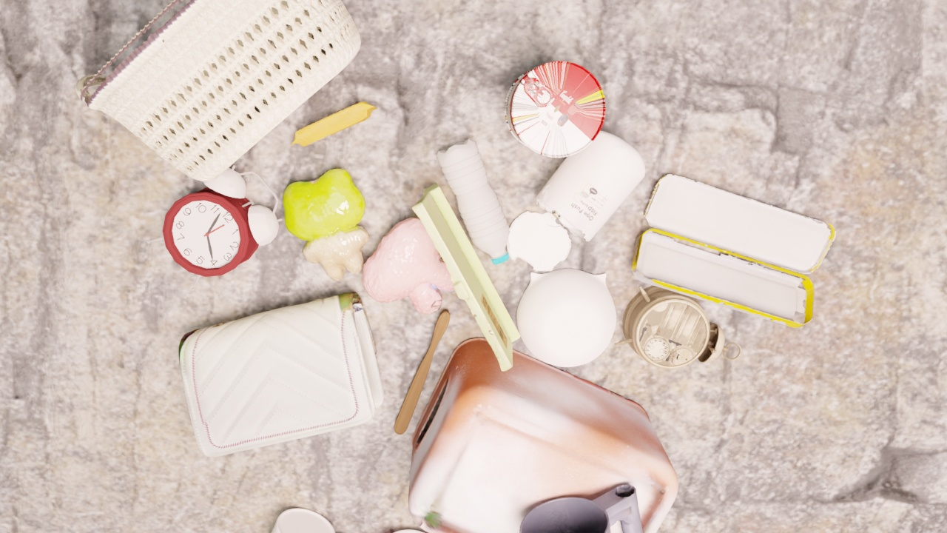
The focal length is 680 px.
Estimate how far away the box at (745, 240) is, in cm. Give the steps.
Edge pixels: (644, 211), (820, 264)
Actual span ≈ 20.1 cm
Span in pixels = √((820 − 644)² + (264 − 211)²) = 184 px
Depth = focal length × actual span / span in pixels = 680 × 20.1 / 184 = 74.3 cm
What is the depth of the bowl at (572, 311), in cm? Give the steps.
Edge pixels: (515, 318), (616, 318)
Actual span ≈ 11.3 cm
Span in pixels = 616 − 515 = 101 px
Depth = focal length × actual span / span in pixels = 680 × 11.3 / 101 = 76.1 cm
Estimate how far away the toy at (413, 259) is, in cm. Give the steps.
Edge pixels: (417, 218), (417, 310)
Actual span ≈ 10.2 cm
Span in pixels = 310 − 218 = 92 px
Depth = focal length × actual span / span in pixels = 680 × 10.2 / 92 = 75.4 cm
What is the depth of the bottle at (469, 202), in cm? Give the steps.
Edge pixels: (454, 144), (503, 262)
Actual span ≈ 13.7 cm
Span in pixels = √((503 − 454)² + (262 − 144)²) = 128 px
Depth = focal length × actual span / span in pixels = 680 × 13.7 / 128 = 72.8 cm
